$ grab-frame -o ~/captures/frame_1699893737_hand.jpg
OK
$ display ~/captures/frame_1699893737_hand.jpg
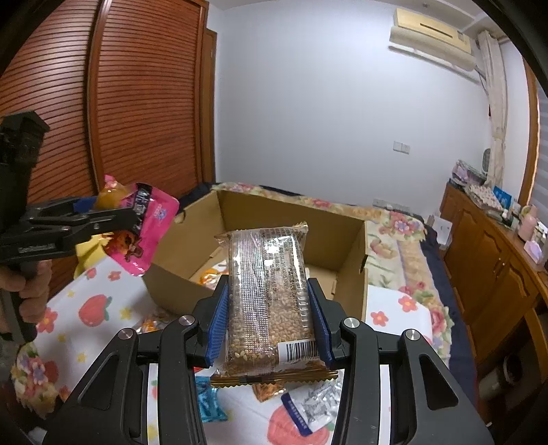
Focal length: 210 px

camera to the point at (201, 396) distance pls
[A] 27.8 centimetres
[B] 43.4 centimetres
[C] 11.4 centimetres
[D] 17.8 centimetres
D
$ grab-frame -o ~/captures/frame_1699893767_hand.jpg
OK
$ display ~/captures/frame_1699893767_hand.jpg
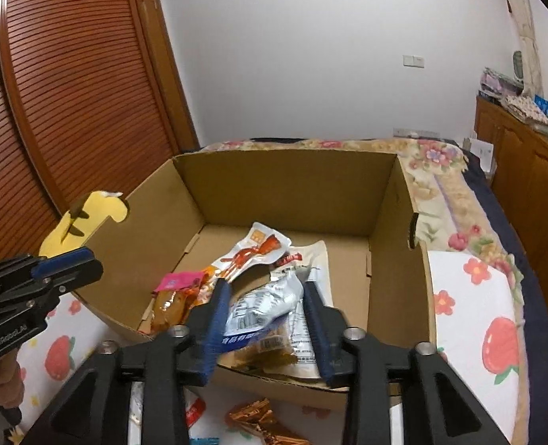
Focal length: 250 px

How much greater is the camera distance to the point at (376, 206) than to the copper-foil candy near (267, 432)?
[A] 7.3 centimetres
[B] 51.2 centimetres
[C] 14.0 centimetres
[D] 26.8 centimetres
C
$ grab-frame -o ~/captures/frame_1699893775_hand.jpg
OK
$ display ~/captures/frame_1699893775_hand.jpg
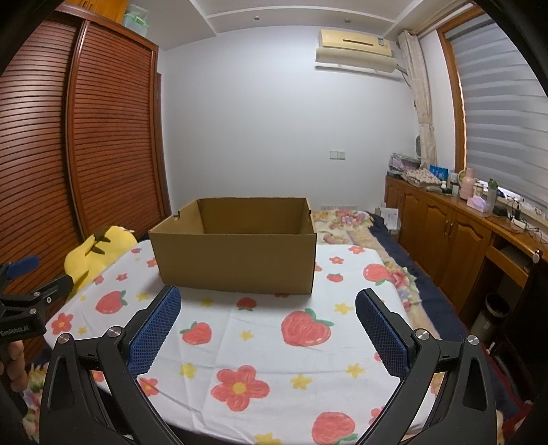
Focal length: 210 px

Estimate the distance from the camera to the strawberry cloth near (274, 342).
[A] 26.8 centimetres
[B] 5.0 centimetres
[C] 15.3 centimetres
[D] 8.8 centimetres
A
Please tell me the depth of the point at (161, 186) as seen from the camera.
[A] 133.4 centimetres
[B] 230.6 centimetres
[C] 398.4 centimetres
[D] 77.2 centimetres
A
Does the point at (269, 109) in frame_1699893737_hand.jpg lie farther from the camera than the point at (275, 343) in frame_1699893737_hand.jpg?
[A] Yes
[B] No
A
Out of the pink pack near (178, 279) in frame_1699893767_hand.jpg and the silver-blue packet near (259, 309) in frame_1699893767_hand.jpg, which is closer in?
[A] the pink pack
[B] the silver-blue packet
B
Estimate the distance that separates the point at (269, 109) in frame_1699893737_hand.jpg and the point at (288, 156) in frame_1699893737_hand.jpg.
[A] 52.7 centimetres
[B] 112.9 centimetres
A
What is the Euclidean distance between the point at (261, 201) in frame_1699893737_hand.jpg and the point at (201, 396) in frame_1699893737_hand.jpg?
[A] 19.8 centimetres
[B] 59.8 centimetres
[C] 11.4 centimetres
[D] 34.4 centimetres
D
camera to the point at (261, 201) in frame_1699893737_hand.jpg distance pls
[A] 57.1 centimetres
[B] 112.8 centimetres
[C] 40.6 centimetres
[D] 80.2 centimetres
C
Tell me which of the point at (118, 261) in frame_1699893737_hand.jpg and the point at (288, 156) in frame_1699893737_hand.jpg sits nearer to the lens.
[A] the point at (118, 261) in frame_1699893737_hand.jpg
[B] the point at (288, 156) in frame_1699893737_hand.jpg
A
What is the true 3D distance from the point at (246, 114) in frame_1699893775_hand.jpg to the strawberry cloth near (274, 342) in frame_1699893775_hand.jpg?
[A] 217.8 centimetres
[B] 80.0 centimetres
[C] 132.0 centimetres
A
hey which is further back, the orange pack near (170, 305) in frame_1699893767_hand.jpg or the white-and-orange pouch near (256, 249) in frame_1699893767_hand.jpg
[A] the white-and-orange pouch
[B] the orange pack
A
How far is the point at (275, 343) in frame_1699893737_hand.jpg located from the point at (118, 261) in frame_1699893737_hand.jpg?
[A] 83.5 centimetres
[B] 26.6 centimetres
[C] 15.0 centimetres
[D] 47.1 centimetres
C
